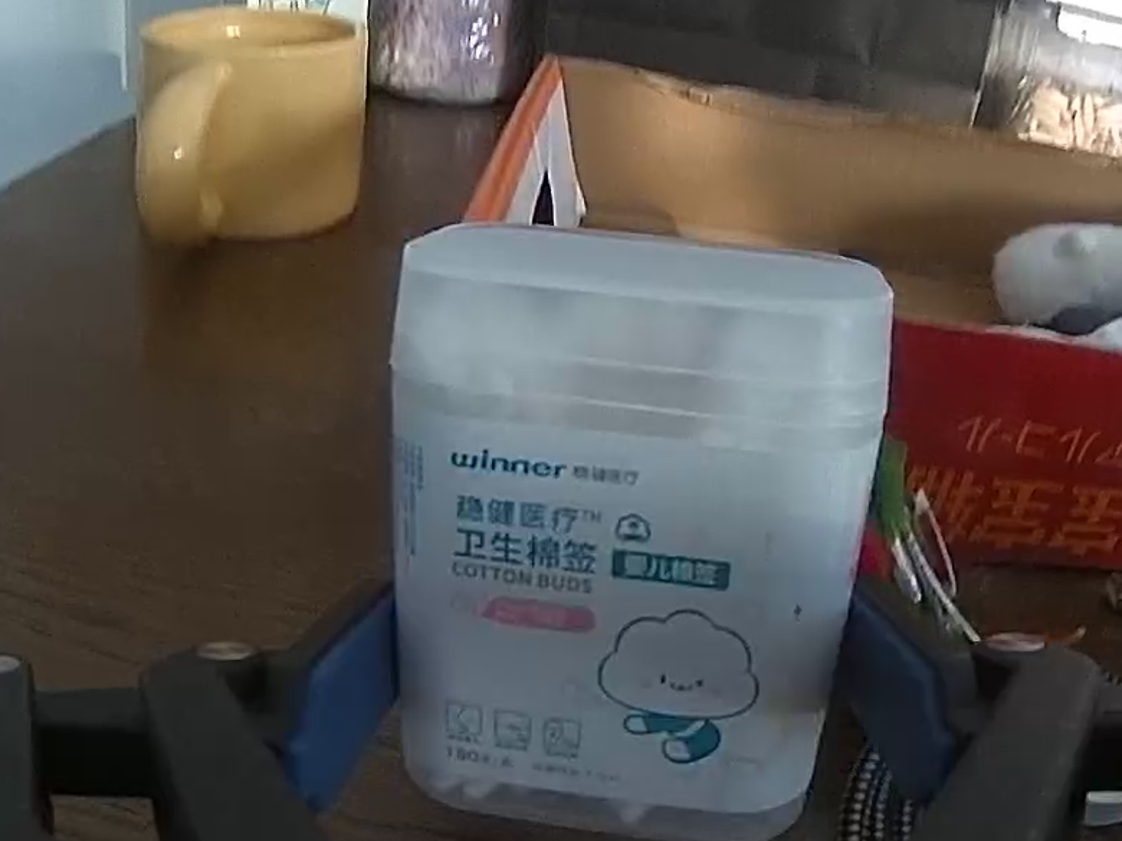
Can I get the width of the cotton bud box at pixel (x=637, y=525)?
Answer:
5.3 cm
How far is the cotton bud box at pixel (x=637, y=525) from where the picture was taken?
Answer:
11.7 cm
